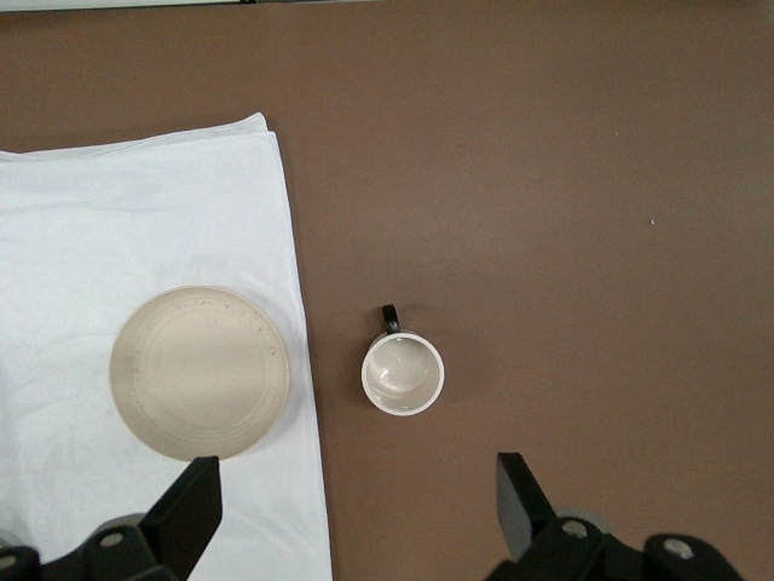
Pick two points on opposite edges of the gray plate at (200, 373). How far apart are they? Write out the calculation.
Real span ~ 22.4 cm
Edges: (109, 376), (289, 369)
Span in pixels = sqrt((289 - 109)**2 + (376 - 369)**2) = 180 px
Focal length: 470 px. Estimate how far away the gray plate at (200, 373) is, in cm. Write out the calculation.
Distance from the camera = focal length * real span / span in pixels = 470 * 22.4 / 180 = 58.5 cm
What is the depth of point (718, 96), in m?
0.62
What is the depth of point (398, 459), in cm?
62.8
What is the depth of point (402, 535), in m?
0.63
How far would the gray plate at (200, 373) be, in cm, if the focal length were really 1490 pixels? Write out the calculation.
Distance from the camera = focal length * real span / span in pixels = 1490 * 22.4 / 180 = 185.4 cm
